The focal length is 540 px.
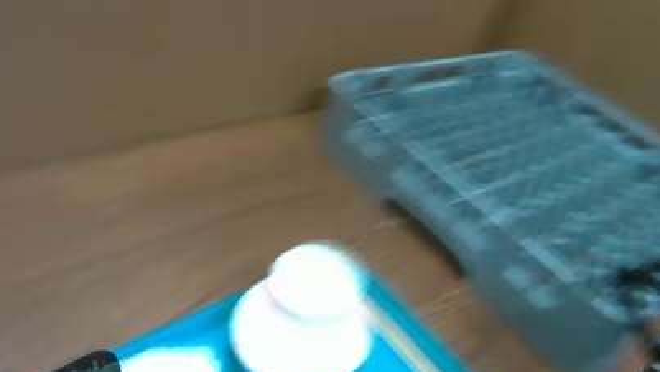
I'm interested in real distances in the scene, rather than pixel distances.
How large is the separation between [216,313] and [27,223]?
0.220 meters

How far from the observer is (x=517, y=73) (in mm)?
1028

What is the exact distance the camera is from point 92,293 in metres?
0.521

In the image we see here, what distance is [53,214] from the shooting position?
0.584 m

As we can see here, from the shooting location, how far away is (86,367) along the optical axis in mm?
88

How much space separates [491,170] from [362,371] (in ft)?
1.211

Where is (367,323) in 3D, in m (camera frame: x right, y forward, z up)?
(0.041, 0.559, -0.144)

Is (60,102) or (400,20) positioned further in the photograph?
(400,20)

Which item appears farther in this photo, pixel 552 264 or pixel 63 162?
pixel 63 162

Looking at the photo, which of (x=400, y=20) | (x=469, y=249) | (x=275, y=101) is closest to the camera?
(x=469, y=249)

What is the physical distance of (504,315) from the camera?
59.6 cm

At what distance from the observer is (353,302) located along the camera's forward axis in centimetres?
46.4

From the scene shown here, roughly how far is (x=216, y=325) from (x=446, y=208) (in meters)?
0.290

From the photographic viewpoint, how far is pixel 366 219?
69.5 centimetres

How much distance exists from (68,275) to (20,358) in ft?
0.299

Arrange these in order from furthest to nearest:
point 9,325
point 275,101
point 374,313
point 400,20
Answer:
1. point 400,20
2. point 275,101
3. point 374,313
4. point 9,325

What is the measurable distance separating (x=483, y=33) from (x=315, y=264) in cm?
74.2

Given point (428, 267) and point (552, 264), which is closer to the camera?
point (552, 264)

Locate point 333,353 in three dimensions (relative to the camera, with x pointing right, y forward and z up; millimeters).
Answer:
(4, 459, -143)

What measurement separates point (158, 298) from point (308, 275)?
15.9cm

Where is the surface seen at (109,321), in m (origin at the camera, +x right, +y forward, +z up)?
(-0.197, 0.501, -0.123)

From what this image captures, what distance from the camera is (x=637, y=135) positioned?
2.973ft

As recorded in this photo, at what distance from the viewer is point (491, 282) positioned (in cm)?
60.0
